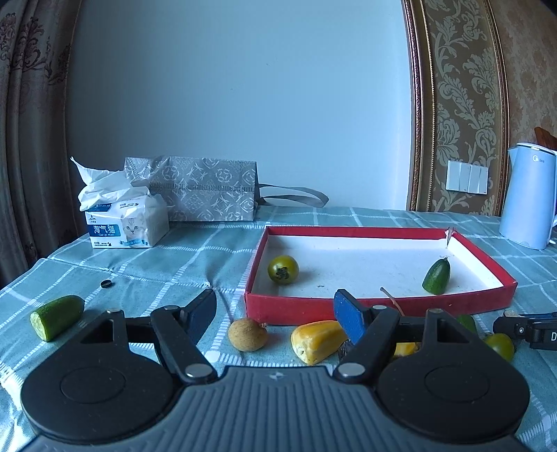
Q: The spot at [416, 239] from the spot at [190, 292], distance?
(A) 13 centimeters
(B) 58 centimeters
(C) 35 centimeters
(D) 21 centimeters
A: C
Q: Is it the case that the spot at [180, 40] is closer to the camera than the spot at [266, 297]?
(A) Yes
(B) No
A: B
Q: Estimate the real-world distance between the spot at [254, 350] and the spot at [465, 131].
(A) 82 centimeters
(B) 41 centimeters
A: A
